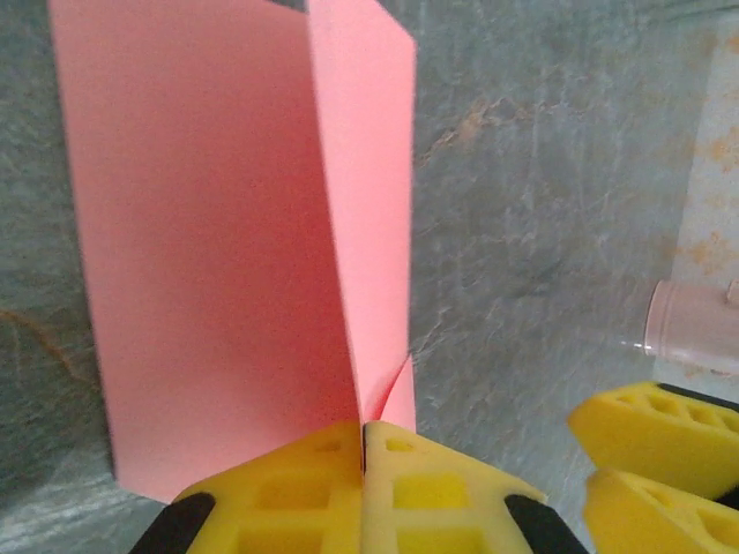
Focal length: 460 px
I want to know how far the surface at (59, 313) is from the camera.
8.1 centimeters
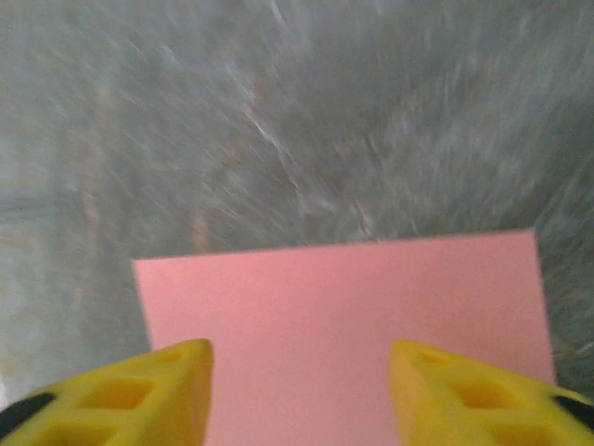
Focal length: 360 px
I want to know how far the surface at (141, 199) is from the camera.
18.9 centimeters
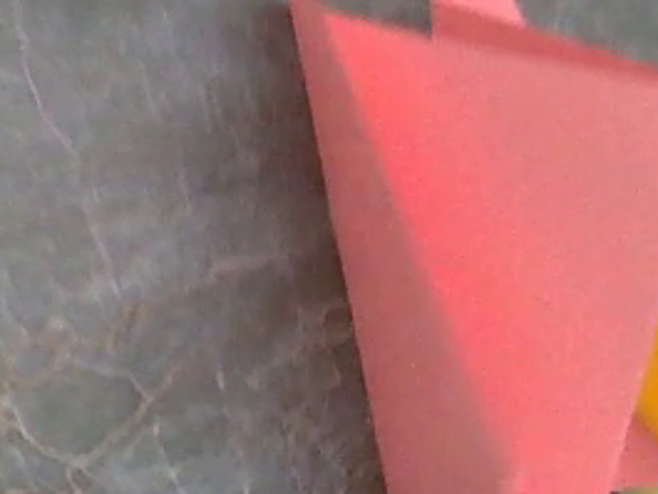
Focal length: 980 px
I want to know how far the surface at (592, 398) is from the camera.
18.8 centimeters
